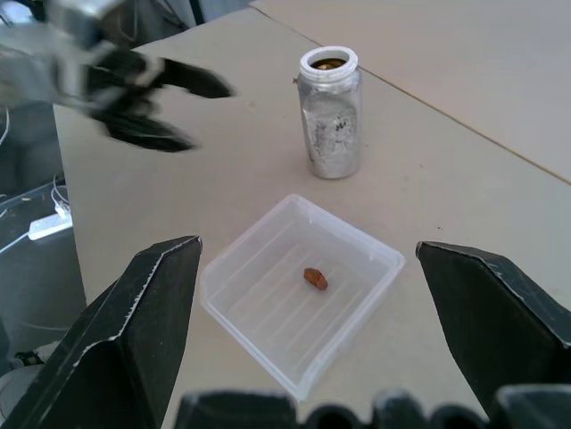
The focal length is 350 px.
<question>whats closer to the camera the spot at x=495, y=298 or the spot at x=350, y=88</question>
<answer>The spot at x=495, y=298</answer>
<question>What is the range offset of the spot at x=317, y=128 behind the spot at x=48, y=47 (meters)?</question>
<answer>0.069m</answer>
<question>What's the z-distance of the spot at x=360, y=243 from the camera (meters)?</question>
<answer>0.253m</answer>
<question>How far from the camera would you say the spot at x=241, y=306 is (meters)?</question>
<answer>0.268m</answer>
<question>Guess how far the spot at x=90, y=211 is from the lens. Answer in meters.</question>
<answer>0.358m</answer>
<question>How far from the spot at x=350, y=88 is the spot at x=495, y=298 (meters)?</question>
<answer>0.243m</answer>
